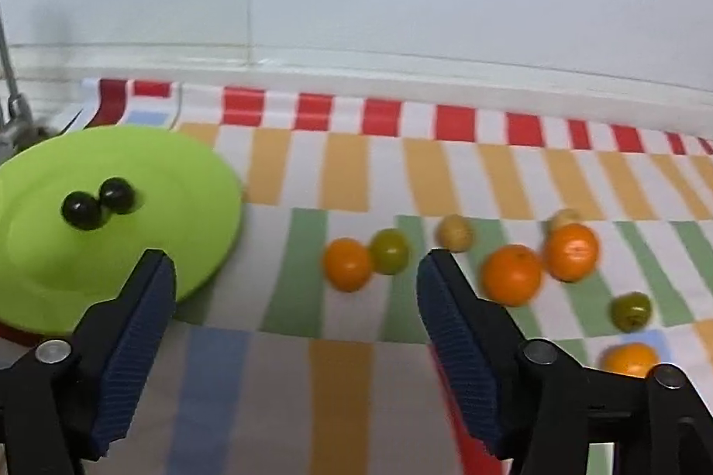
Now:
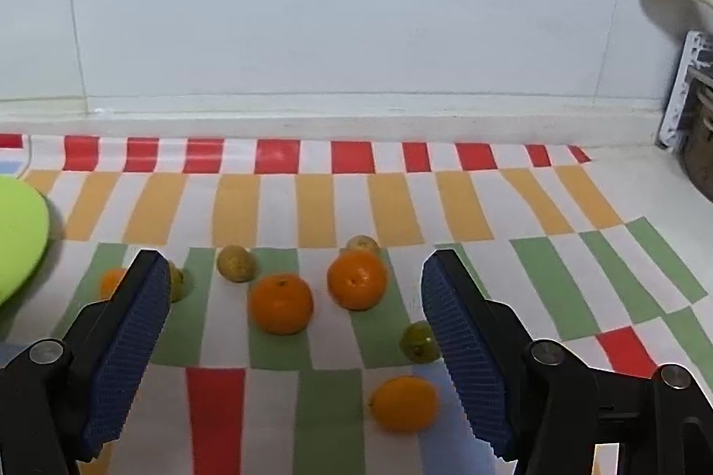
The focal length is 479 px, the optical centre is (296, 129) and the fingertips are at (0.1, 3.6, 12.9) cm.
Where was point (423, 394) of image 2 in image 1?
[647, 362]
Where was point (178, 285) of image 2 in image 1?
[390, 257]
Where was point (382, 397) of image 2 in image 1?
[605, 365]
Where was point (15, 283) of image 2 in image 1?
[216, 253]
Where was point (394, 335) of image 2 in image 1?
[601, 307]
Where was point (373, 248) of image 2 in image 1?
[579, 222]
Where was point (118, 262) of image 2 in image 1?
[323, 231]
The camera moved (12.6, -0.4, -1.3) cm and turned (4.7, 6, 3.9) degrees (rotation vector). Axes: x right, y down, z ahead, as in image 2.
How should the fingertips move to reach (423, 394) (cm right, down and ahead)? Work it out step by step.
Same point in image 1: (647, 362)
Lens distortion: too large to triangulate
Depth by eye ≈ 21.9 cm
Right of the camera ≈ 6.7 cm
Down from the camera ≈ 14.0 cm
From the fingertips = (right, down, depth) - fingertips = (6.7, 14.0, 21.9) - (0.1, 3.6, 12.9) = (6.6, 10.4, 9.0) cm
Between the fingers? no
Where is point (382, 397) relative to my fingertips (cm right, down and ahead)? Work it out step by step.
Same point in image 1: (605, 365)
Lens distortion: too large to triangulate
Depth by eye ≈ 22.4 cm
Right of the camera ≈ 4.6 cm
Down from the camera ≈ 14.3 cm
From the fingertips = (right, down, depth) - fingertips = (4.6, 14.3, 22.4) - (0.1, 3.6, 12.9) = (4.5, 10.7, 9.5) cm
Between the fingers? no
